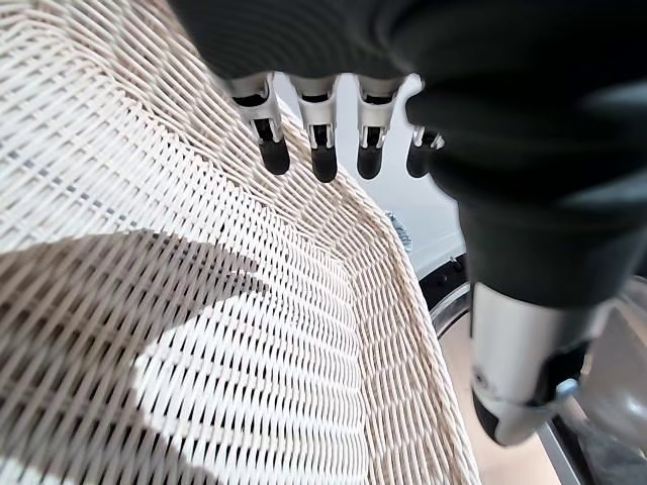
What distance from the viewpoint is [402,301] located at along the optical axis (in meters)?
0.284

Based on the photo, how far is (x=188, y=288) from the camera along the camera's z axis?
0.561ft

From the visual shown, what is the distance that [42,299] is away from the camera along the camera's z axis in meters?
0.117

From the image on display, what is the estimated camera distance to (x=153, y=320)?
0.147m

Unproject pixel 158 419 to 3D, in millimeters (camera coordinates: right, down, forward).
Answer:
(-70, 65, 129)

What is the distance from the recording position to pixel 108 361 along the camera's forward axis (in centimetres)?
12.5

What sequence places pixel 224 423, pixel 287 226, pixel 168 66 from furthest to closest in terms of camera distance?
1. pixel 287 226
2. pixel 168 66
3. pixel 224 423

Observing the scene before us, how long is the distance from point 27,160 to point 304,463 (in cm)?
19.7

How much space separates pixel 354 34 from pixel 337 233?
24.9 centimetres

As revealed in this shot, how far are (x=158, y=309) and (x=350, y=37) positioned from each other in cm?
14.1

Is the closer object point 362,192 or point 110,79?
point 110,79

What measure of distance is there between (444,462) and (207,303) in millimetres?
169

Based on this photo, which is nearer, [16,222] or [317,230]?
[16,222]

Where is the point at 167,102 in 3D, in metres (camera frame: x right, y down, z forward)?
(-0.108, -0.105, 0.209)

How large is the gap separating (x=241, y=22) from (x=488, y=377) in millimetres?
96

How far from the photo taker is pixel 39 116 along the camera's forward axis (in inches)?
5.83

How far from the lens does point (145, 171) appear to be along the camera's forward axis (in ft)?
0.605

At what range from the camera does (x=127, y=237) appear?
15.7 centimetres

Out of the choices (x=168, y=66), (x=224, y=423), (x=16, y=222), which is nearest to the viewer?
(x=16, y=222)

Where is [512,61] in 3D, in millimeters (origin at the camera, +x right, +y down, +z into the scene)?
(25, -28, 44)

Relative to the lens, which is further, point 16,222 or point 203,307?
point 203,307

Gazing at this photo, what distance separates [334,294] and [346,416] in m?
0.103

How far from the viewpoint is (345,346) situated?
25.7 cm
